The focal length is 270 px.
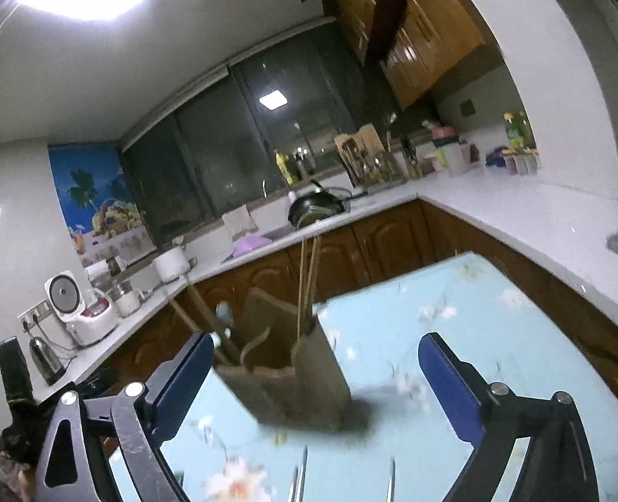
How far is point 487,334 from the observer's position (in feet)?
0.93

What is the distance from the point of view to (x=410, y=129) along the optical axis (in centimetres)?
158.9

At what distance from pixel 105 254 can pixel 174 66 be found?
143.9 centimetres

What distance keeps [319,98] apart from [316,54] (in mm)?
374

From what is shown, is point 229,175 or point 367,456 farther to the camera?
point 229,175

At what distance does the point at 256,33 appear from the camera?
1.38m

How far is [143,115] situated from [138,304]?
161.1 cm

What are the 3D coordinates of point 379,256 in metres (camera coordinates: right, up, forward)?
(0.328, -0.023, 1.197)

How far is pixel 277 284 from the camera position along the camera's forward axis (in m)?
1.31

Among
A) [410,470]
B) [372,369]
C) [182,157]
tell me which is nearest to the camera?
[410,470]

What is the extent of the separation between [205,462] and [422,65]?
1.44 m

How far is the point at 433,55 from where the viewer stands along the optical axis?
737mm

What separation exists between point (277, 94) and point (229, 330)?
6.050 feet

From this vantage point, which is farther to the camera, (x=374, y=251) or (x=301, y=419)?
(x=374, y=251)

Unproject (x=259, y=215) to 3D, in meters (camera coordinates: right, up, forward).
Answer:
(-0.332, 0.241, 1.753)

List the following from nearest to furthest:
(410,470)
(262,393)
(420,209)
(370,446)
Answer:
(410,470), (370,446), (262,393), (420,209)

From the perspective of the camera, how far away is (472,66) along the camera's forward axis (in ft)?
2.18

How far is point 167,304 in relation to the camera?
4.147 feet

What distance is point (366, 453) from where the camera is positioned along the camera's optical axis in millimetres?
213

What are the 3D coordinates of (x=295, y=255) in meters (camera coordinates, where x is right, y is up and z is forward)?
(-0.065, -0.021, 1.261)

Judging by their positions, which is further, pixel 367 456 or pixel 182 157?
pixel 182 157

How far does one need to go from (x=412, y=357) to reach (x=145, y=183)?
2.41m

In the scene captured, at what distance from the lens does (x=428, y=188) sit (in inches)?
40.68
